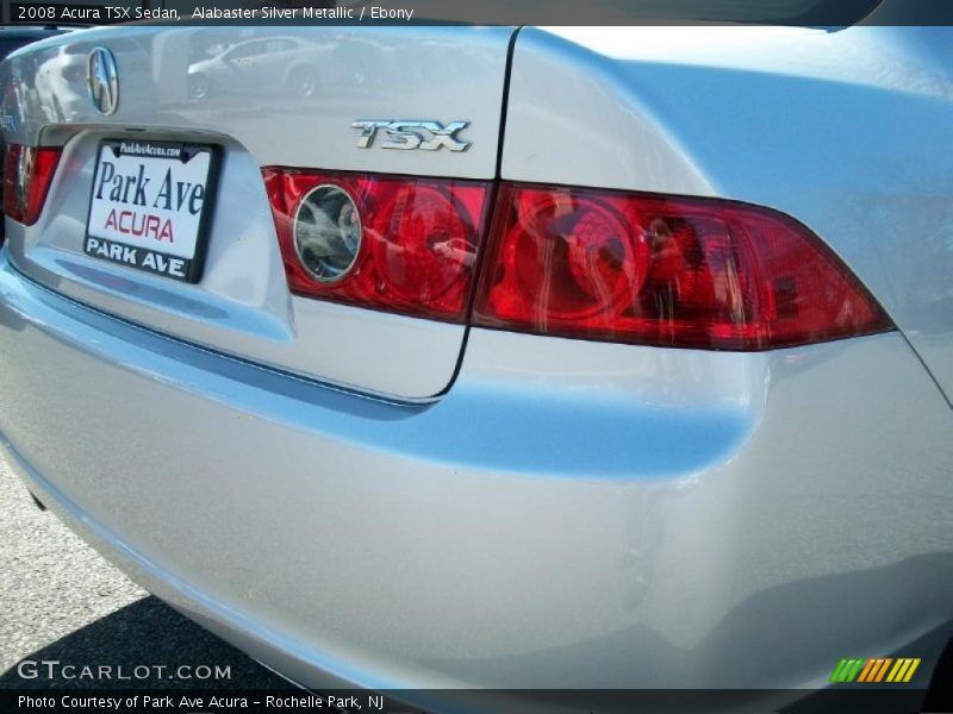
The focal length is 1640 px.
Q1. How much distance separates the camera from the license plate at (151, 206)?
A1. ~1.90 meters

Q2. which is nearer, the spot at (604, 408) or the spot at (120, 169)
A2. the spot at (604, 408)

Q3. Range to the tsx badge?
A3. ~1.57 meters

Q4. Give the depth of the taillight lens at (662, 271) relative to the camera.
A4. ~1.52 meters

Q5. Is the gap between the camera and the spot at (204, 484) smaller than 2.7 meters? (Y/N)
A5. Y

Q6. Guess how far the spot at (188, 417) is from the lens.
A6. ~1.72 meters

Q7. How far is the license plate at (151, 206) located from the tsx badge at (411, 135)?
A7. ~0.46 meters

